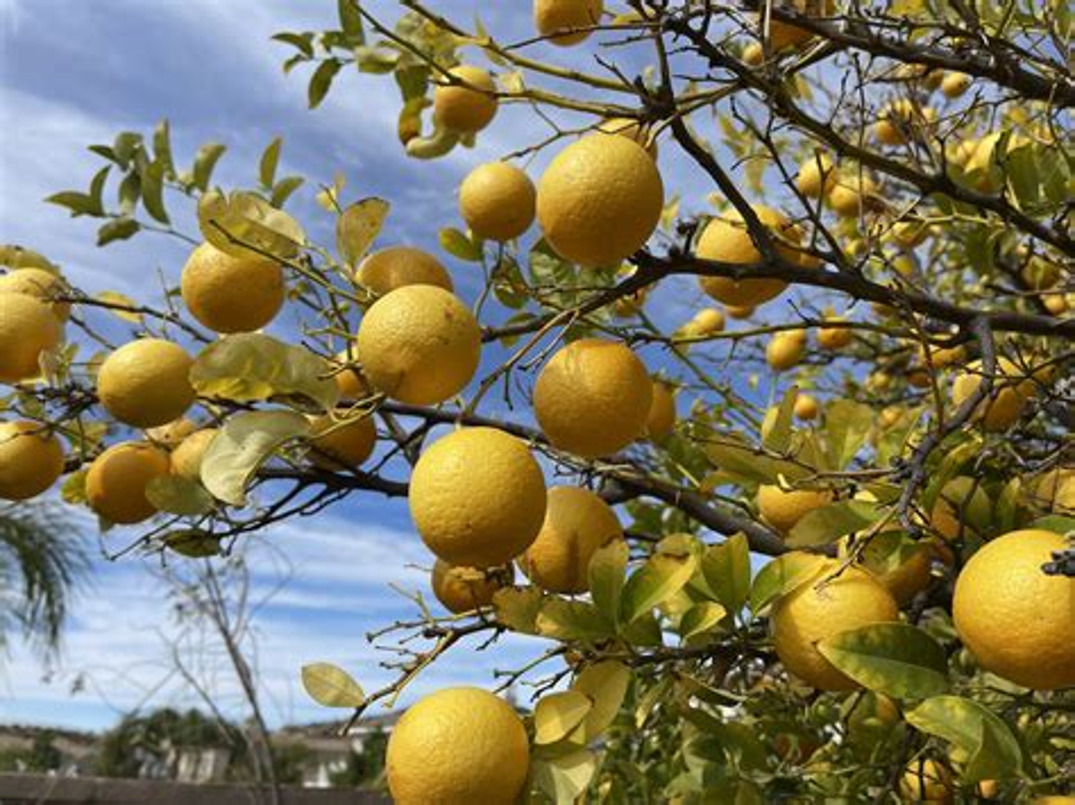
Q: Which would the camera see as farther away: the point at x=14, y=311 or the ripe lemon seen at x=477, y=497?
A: the point at x=14, y=311
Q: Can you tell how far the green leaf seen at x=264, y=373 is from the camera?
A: 76.8 cm
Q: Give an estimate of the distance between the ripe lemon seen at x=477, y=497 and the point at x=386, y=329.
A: 9.8 cm
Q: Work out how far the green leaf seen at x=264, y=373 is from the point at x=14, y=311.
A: 31.4 cm
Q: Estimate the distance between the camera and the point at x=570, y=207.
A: 76.7 cm
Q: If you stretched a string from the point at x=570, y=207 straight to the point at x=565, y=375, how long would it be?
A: 9.1 cm
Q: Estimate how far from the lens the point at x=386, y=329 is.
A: 74.1 cm
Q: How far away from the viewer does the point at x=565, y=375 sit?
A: 78.8 cm
